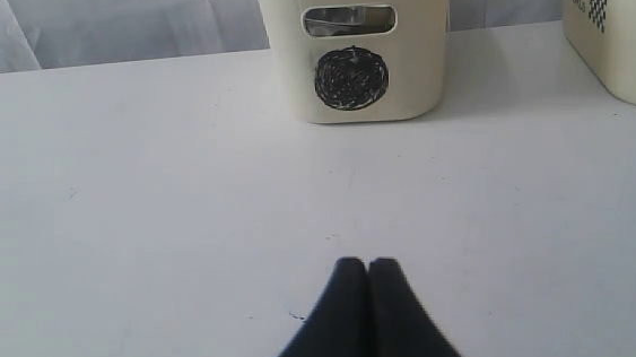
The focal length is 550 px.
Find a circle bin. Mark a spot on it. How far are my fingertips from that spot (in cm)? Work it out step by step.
Where the fingertips would meet: pixel (367, 298), depth ≈ 12.0 cm
Circle bin: pixel (377, 70), depth ≈ 48.7 cm
Forward = object depth − fingertip depth = 48.7 − 12.0 = 36.7 cm
Right of the fingertips ≈ 1.5 cm
Down from the fingertips ≈ -10.2 cm
Total distance = √(forward² + right² + down²) = √(36.7² + 1.5² + (-10.2)²) = 38.1 cm
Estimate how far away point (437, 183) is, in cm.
43.8
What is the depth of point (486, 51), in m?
0.651
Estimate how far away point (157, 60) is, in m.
0.719
